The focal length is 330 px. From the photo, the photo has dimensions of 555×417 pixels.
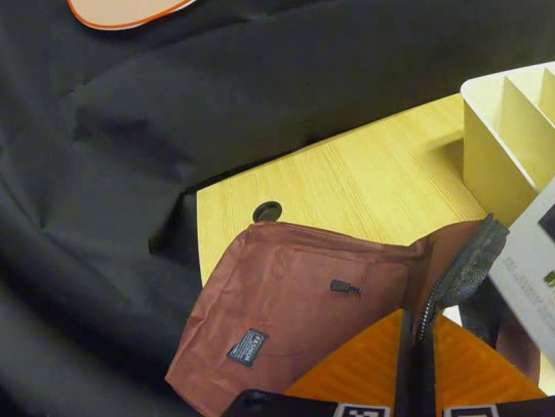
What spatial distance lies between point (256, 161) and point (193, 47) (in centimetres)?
29.5

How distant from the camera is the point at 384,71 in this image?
1.626 ft

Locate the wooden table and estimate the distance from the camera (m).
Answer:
(369, 179), 0.555 m

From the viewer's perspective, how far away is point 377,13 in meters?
0.392

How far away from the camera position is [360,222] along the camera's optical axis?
507 millimetres

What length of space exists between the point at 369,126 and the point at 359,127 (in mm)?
22

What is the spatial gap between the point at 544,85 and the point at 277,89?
430 mm

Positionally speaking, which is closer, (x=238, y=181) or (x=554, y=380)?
(x=554, y=380)

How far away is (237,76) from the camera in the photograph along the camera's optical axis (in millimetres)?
460

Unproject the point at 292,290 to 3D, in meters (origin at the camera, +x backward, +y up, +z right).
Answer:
(-0.355, -0.101, 0.012)

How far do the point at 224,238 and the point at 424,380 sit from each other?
20.45 inches

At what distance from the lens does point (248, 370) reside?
0.299m

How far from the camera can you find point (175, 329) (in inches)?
19.52

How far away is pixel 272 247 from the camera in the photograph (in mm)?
392

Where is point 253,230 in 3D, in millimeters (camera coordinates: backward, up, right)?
(-404, -30, -30)

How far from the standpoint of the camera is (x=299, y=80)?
1.606 ft

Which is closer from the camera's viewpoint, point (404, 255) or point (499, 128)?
point (404, 255)

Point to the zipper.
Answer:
(462, 271)

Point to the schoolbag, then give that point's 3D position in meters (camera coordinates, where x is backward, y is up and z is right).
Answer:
(298,312), at (-0.338, -0.125, 0.015)
